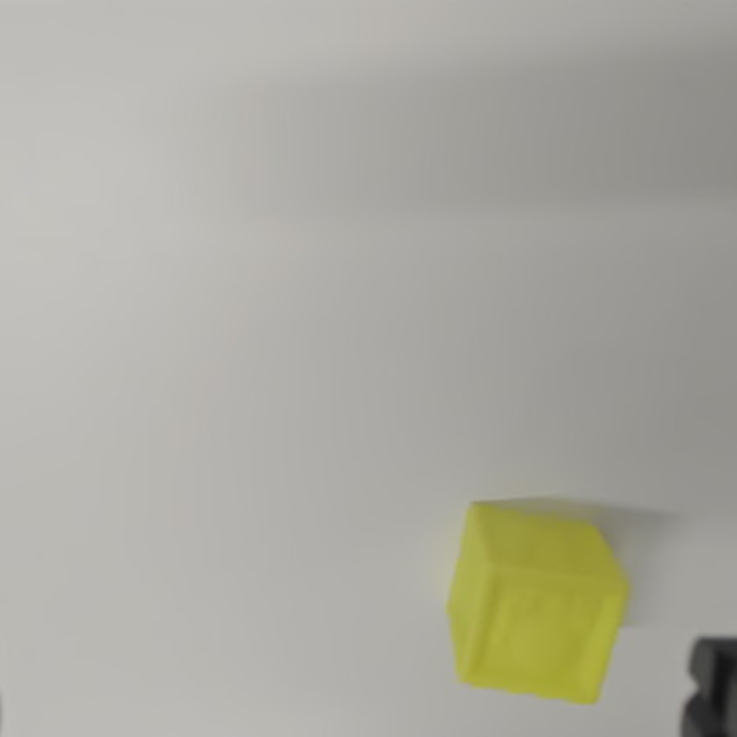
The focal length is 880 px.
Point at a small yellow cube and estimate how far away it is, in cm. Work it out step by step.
Position in the image: (539, 601)
Opposite edges: (518, 692), (555, 513)
Span in the image = sqrt((555 - 518)^2 + (692 - 513)^2) = 183 px
Real span: about 7.6 cm
Depth = focal length * real span / span in the image = 880 * 7.6 / 183 = 36.5 cm
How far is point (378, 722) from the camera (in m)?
0.414
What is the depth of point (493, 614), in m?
0.337
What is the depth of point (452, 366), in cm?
35.8
